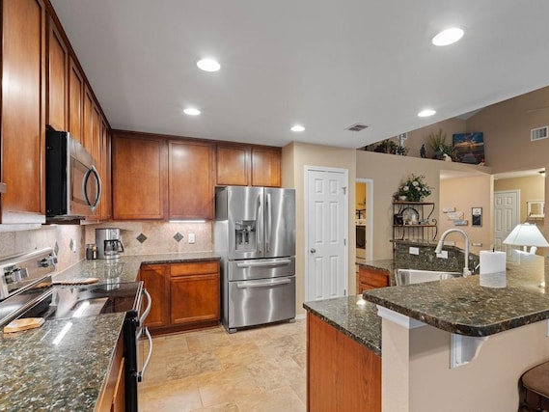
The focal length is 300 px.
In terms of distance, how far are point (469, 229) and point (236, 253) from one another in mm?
6252

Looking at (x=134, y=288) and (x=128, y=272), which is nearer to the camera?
(x=134, y=288)

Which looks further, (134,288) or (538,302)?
(134,288)

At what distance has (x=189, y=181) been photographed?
384 centimetres

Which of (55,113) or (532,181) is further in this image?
(532,181)

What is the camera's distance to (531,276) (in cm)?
133

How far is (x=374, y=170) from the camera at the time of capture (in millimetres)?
5185

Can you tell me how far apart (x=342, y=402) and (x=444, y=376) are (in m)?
0.53

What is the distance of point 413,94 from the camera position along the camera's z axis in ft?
7.85

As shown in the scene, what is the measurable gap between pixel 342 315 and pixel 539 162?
23.0 ft

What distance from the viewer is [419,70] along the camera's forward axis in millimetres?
2000

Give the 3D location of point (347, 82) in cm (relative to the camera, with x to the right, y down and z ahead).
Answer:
(54, -91, 221)

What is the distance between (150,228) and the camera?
3.94 meters

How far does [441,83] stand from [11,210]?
2566 mm

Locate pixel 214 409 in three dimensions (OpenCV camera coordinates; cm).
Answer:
(-43, 146, 217)

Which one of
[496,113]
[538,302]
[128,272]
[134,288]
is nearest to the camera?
[538,302]

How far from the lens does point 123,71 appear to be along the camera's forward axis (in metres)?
2.09

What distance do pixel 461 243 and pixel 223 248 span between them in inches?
253

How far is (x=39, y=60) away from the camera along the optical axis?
1.30m

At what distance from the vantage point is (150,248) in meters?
3.93

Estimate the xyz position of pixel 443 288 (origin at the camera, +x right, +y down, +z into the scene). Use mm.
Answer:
(638, 309, 1122)

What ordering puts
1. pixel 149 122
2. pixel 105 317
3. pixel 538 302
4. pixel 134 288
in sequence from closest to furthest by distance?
pixel 538 302 → pixel 105 317 → pixel 134 288 → pixel 149 122

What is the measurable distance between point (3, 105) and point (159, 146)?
2.86m
